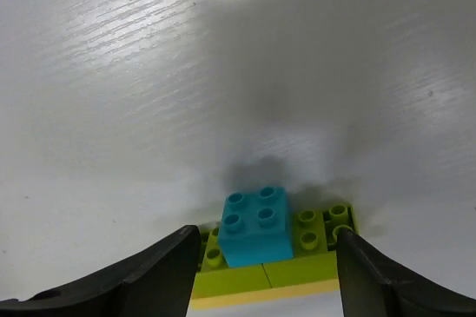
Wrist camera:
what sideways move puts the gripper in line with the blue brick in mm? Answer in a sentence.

Centering the tool tip on the blue brick calls for a sideways translation of 3 millimeters to the left.

